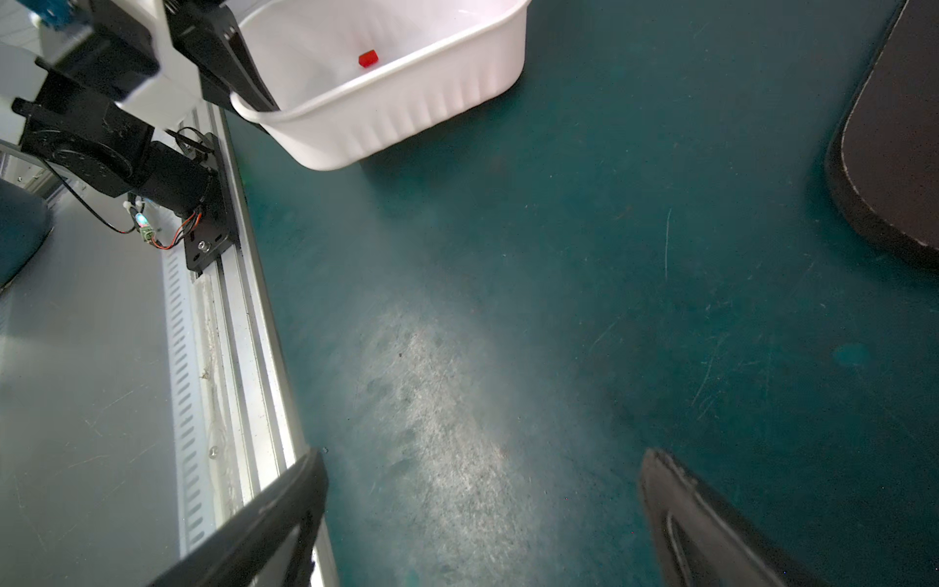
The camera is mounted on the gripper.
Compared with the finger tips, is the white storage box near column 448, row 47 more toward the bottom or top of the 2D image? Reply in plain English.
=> The white storage box near column 448, row 47 is closer to the top edge than the finger tips.
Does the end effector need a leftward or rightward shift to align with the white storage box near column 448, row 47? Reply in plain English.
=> The white storage box near column 448, row 47? left.
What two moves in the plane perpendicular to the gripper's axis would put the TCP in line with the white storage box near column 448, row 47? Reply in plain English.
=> You'd move 2.3 cm left and 12.6 cm up.
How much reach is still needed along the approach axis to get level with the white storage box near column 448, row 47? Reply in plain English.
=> About 22.4 cm.
